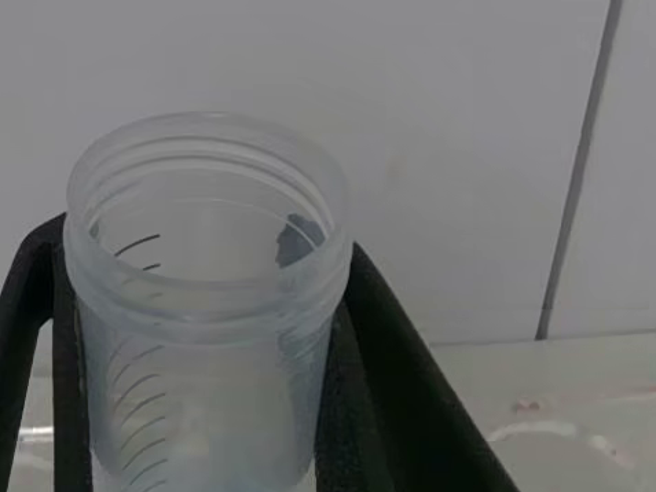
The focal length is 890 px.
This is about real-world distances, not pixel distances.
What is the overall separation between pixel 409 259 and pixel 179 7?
117mm

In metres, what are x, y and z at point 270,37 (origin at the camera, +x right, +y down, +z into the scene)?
(-0.018, -0.060, 0.261)

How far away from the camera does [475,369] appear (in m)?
0.326

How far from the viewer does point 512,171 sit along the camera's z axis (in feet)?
0.997

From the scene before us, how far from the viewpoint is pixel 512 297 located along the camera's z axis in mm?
330

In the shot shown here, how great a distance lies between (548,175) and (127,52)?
0.141 meters

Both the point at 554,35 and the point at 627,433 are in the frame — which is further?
the point at 627,433

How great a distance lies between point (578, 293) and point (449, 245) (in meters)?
0.055

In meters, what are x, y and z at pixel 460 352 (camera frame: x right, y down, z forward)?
(0.044, 0.038, 0.334)

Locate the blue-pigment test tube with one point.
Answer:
[204,388]

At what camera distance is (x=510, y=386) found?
32.3 cm

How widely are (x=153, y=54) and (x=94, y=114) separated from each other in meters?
0.026

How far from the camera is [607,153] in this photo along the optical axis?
1.013 ft

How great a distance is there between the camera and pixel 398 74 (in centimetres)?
27.5

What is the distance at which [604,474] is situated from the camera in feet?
0.978

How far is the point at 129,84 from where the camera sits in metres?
0.260
